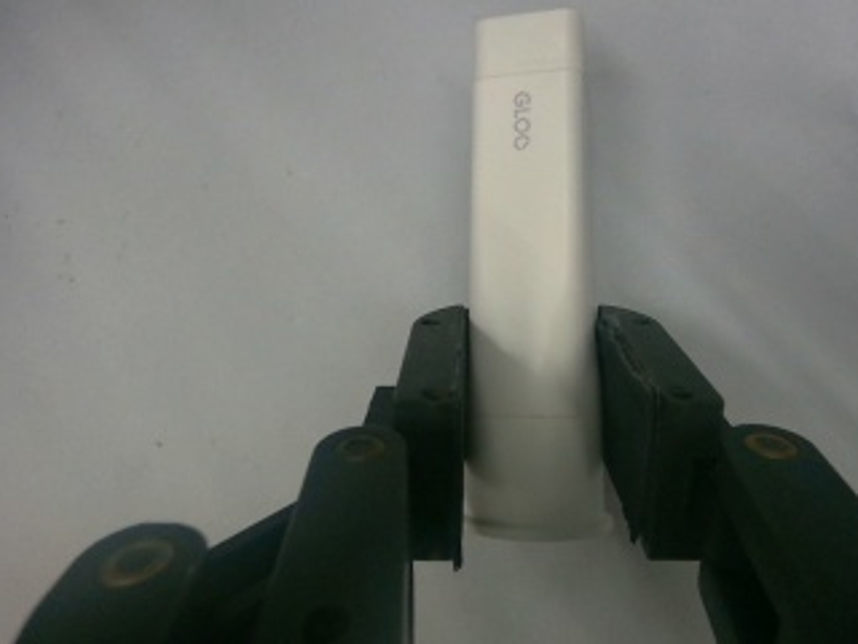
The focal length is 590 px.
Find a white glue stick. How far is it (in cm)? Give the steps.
Position in the image: (529, 269)
Endpoints: (470, 281), (588, 273)
Apparent size = √((588 - 470)² + (281 - 273)²) = 118 px
Physical size ≈ 1.8 cm
Distance from the camera = focal length × physical size / apparent size = 590 × 1.8 / 118 = 9.0 cm
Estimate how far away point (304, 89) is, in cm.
13.3
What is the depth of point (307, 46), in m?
0.133
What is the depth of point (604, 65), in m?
0.117
